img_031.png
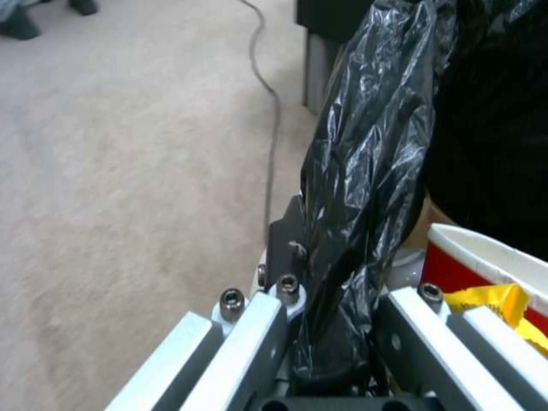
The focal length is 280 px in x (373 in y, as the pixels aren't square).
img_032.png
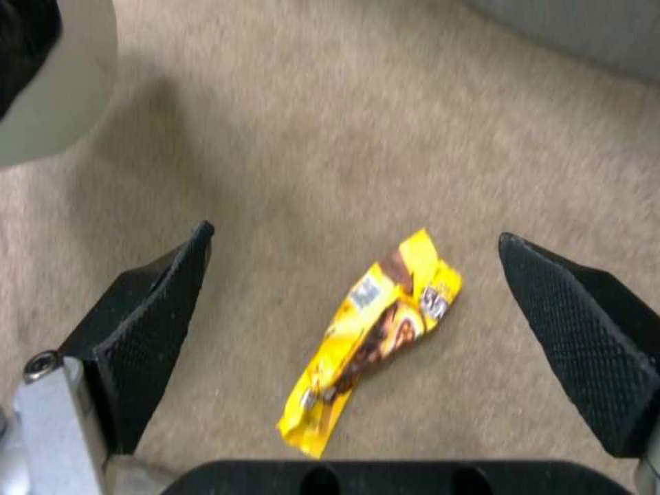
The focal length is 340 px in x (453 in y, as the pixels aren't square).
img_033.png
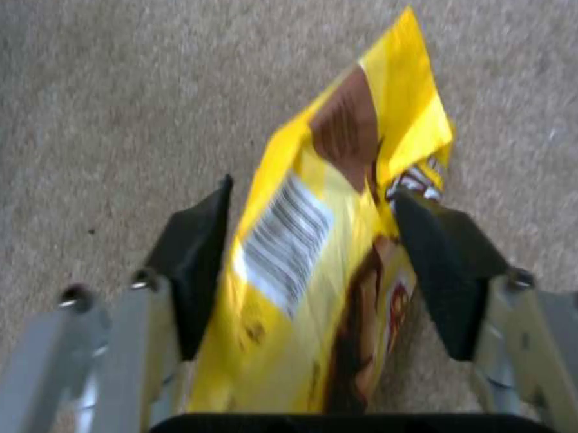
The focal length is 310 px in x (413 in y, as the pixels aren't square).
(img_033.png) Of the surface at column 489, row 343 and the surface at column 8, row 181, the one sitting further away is the surface at column 8, row 181.
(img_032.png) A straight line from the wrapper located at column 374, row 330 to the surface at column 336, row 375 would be 0.047 m long.
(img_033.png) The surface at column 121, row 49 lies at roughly 0.174 m from the camera.
